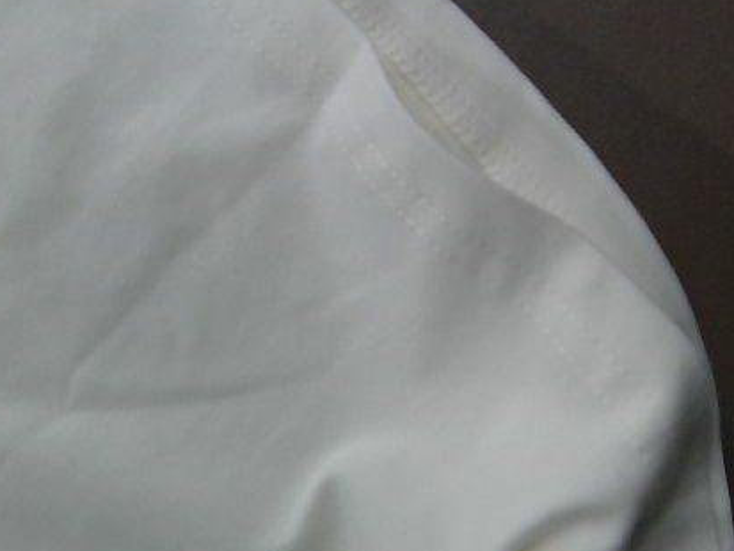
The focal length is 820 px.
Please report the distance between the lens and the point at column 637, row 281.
18.2cm from the camera.
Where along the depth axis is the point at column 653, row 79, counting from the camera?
18.4cm, roughly.
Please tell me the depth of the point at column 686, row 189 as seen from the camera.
The depth is 18.3cm.
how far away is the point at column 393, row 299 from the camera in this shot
Around 19.1cm.
